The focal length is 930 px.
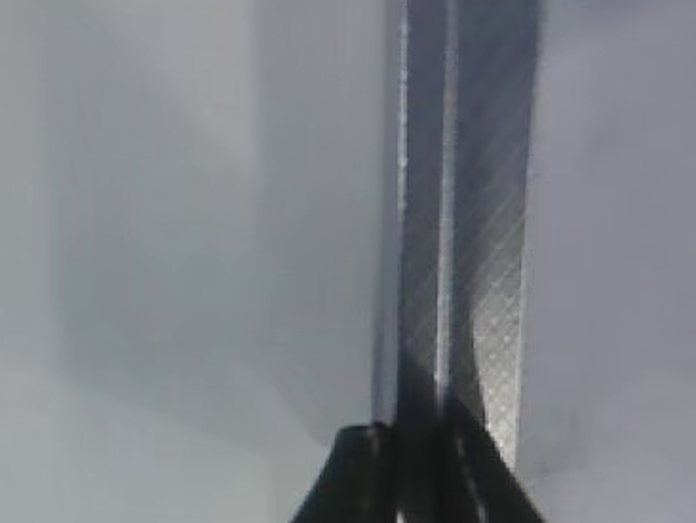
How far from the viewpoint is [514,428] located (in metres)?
0.127

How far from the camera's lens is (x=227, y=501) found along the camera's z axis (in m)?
0.138

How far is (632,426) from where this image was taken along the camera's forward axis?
0.130 m

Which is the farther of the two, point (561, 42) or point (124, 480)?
point (124, 480)

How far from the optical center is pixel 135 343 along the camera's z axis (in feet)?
0.424

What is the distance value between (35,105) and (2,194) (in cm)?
1.2

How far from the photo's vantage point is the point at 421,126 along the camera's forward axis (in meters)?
0.116

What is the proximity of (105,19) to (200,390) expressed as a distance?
0.167 ft

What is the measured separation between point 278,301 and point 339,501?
0.129 ft

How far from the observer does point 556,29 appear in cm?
11.3

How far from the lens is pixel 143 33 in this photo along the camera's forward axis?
0.117 meters

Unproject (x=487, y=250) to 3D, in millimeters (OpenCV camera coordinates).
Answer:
(18, -1, 120)

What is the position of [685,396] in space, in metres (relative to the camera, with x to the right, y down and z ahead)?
(0.047, 0.019, 0.130)

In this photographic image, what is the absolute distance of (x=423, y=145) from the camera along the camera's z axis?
116 mm

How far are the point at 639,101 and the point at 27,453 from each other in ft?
0.314

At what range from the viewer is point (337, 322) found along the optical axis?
0.131 metres

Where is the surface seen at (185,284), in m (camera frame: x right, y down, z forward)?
(-0.022, 0.003, 0.127)

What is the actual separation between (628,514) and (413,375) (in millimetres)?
39

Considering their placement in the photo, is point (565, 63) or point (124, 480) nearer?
point (565, 63)
